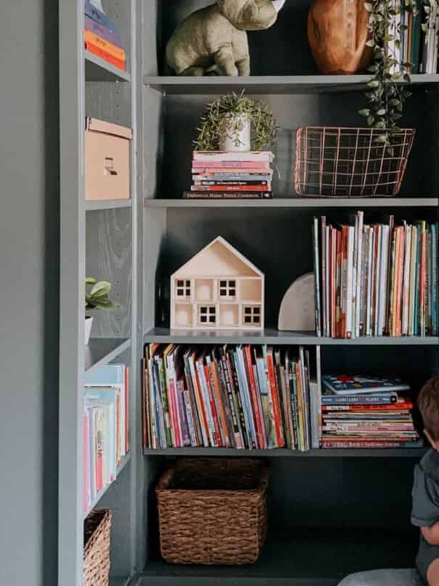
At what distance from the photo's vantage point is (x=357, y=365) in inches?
115

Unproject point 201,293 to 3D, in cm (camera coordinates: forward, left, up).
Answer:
(274, 5, 0)

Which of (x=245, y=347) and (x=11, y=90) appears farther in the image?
(x=245, y=347)

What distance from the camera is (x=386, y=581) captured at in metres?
2.28

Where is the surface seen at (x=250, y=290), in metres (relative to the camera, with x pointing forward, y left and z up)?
(2.72, -0.09, 0.01)

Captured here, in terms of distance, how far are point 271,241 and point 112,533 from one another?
95cm

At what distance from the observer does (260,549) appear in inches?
108

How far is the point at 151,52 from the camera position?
2691 millimetres

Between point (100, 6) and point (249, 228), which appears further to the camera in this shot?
point (249, 228)

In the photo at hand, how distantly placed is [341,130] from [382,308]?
20.1 inches

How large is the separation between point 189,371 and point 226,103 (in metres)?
0.74

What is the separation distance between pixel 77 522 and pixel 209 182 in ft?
3.28

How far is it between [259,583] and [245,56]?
1.42 meters

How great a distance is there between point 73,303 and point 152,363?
64cm

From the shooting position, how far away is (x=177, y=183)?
2.93 m

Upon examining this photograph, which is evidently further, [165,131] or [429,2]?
[165,131]

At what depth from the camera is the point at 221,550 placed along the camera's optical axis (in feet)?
8.70

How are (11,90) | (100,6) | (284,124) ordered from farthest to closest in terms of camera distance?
(284,124), (100,6), (11,90)

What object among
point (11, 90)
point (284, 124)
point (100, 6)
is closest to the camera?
point (11, 90)

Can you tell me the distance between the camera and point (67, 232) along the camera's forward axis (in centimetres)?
200

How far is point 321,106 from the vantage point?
2.86 metres

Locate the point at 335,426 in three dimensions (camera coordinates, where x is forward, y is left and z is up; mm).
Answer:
(2635, -312, -359)

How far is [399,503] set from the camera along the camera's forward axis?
2929 millimetres
